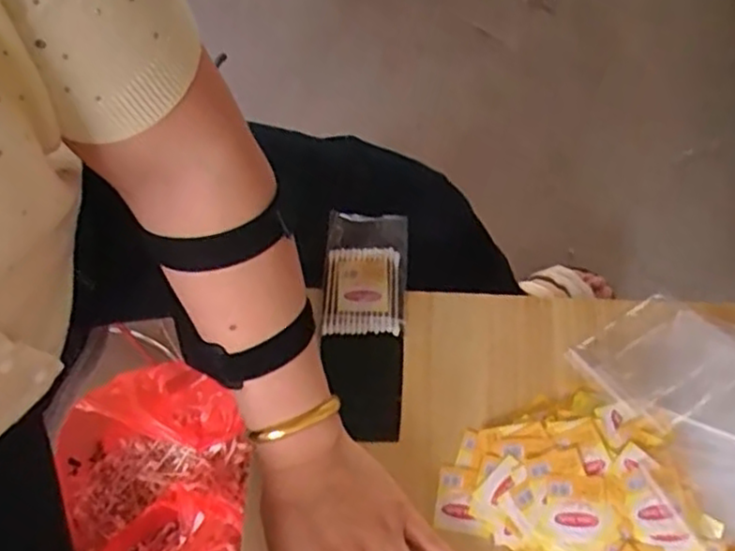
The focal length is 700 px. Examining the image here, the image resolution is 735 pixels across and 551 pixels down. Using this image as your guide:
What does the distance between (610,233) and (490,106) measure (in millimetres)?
381

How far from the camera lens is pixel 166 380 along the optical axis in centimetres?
82.3

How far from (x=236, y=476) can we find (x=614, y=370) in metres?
0.474

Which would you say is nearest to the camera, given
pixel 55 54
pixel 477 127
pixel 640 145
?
pixel 55 54

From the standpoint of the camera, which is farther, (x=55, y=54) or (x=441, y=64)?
(x=441, y=64)

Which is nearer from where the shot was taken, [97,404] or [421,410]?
[421,410]

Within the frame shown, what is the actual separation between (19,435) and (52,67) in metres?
0.346

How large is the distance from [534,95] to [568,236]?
1.001 ft

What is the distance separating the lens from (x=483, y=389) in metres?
0.517

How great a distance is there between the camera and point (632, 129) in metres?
1.294

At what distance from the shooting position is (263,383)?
0.427 metres

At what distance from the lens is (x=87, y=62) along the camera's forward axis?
280 mm

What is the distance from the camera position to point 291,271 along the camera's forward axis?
40.2 centimetres

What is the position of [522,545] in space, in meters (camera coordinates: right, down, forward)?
(0.103, 0.180, 0.468)

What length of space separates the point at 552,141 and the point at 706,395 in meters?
0.893

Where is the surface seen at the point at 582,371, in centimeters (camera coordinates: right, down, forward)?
(16.0, 7.1, 52.3)

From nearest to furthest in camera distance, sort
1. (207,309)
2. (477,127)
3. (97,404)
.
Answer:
(207,309) → (97,404) → (477,127)

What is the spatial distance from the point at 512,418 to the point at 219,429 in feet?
1.327

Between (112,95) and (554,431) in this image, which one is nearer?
(112,95)

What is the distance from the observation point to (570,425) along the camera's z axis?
49.9 centimetres

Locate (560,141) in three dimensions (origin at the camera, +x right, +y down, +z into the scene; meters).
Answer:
(0.359, -0.251, 1.311)

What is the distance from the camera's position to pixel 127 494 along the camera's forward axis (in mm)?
867

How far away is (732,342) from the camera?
1.701 ft
